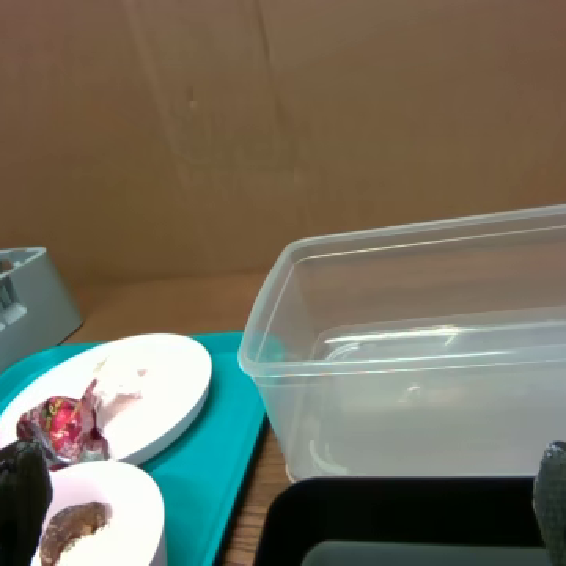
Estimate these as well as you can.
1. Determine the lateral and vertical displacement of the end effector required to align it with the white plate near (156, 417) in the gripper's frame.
Left 11.0 centimetres and down 20.3 centimetres.
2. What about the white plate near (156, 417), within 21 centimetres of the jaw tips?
No.
